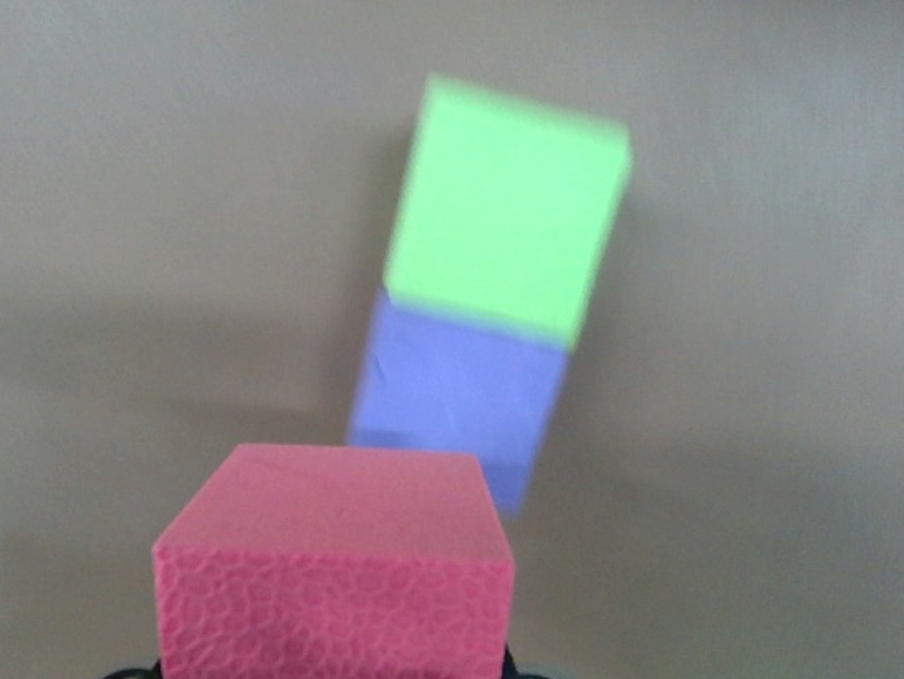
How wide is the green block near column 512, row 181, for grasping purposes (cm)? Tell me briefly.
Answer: Something like 6.3 cm.
